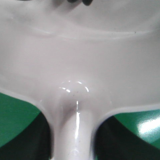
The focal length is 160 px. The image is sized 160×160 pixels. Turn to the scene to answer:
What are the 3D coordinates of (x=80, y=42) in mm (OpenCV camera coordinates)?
(1, -32, 138)

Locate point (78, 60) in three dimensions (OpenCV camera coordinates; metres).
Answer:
(-0.001, -0.016, 0.135)

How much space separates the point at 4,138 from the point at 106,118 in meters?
0.235

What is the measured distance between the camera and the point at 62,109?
9.9 centimetres

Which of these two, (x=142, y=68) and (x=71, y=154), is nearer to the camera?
(x=71, y=154)

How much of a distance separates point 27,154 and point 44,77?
60mm

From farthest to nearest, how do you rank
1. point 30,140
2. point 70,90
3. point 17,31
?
point 17,31
point 70,90
point 30,140

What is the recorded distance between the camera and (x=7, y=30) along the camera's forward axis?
0.420 ft

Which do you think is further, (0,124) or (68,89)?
(0,124)

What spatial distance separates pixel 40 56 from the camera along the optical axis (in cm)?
12.1

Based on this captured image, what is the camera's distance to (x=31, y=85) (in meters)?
0.112

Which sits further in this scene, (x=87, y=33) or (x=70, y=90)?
(x=87, y=33)

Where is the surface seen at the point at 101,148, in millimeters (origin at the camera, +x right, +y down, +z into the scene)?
(11, 35, 87)

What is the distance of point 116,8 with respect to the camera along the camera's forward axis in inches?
4.62

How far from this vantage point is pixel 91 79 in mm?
113

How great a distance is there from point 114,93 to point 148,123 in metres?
0.126

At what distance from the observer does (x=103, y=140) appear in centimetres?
8.4

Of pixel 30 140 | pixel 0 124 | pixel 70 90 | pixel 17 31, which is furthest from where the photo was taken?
pixel 0 124

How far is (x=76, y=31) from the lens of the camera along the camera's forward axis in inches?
5.24

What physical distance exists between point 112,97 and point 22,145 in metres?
0.062

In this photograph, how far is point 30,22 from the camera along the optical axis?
129mm

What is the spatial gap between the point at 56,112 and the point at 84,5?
78 mm

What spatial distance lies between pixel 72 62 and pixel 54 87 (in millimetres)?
28
